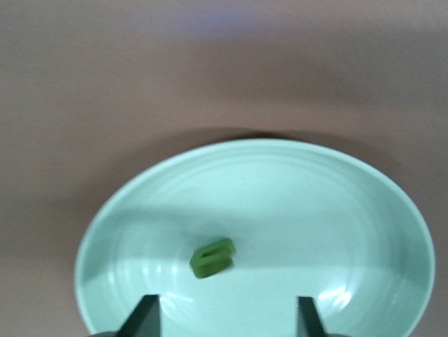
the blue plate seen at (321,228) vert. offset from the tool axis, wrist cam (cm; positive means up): 3.0
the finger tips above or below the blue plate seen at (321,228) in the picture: below
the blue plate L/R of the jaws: right
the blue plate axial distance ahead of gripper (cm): 4.1
